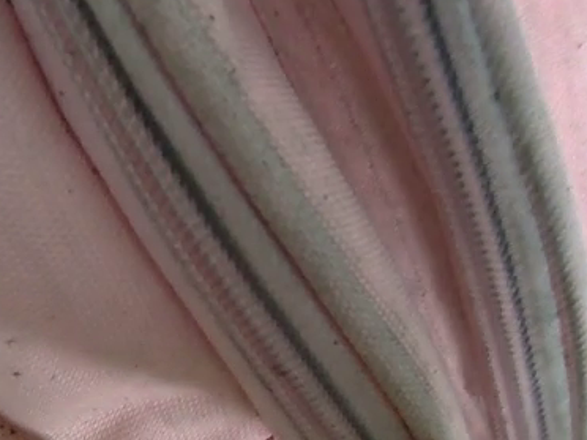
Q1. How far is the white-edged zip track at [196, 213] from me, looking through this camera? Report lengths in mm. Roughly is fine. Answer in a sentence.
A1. The distance between the camera and the white-edged zip track at [196, 213] comes out to 72 millimetres.

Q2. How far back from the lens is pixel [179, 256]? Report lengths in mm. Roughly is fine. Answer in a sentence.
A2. The distance between the camera and pixel [179, 256] comes out to 74 millimetres.

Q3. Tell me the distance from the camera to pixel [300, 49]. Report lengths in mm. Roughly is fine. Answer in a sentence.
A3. Pixel [300, 49] appears at a camera distance of 73 millimetres.

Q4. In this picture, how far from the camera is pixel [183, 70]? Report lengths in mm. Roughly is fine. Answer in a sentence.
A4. The distance between the camera and pixel [183, 70] comes out to 65 millimetres.

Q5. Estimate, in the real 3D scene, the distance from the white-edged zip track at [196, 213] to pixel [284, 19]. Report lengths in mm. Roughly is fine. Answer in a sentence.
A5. The distance from the white-edged zip track at [196, 213] to pixel [284, 19] is 24 millimetres.

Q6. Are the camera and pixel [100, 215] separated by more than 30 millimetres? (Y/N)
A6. Y

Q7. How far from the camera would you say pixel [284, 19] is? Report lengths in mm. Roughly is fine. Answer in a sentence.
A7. Along the camera's viewing axis, pixel [284, 19] is 71 millimetres out.

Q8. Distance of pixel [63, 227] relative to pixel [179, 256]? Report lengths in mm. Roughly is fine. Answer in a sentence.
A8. Taking depth into account, pixel [179, 256] and pixel [63, 227] are 14 millimetres apart.

